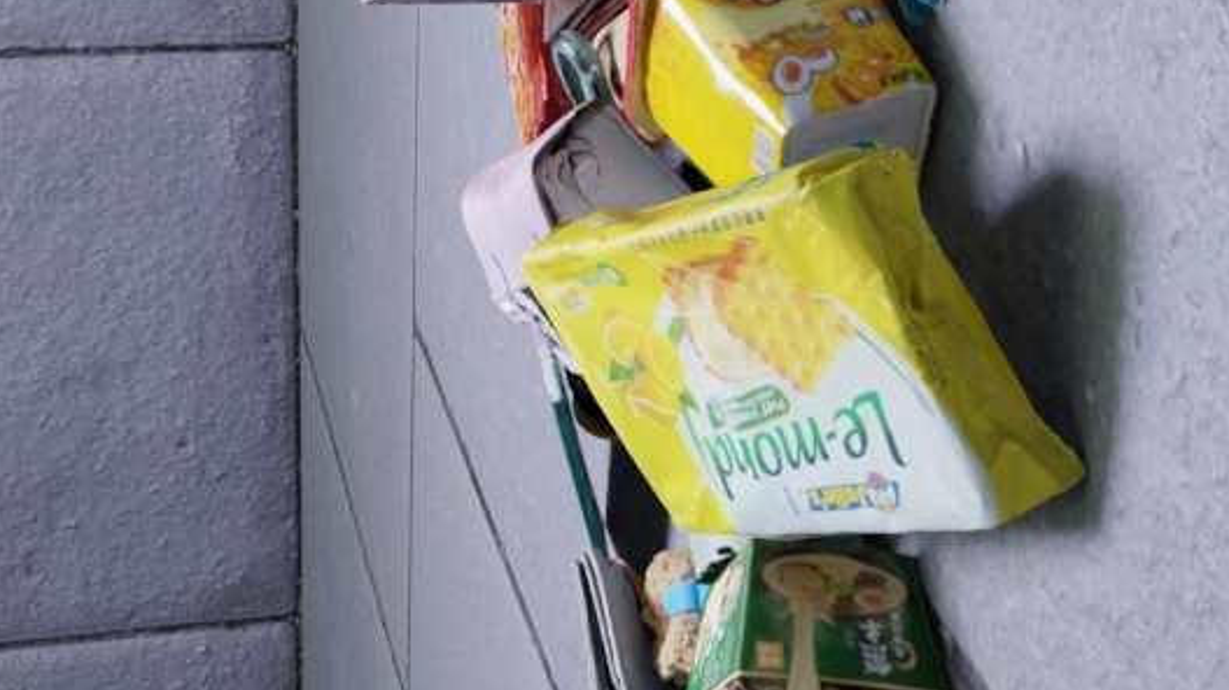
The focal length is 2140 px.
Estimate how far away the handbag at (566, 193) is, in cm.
122.1
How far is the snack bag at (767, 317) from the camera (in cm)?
88.4
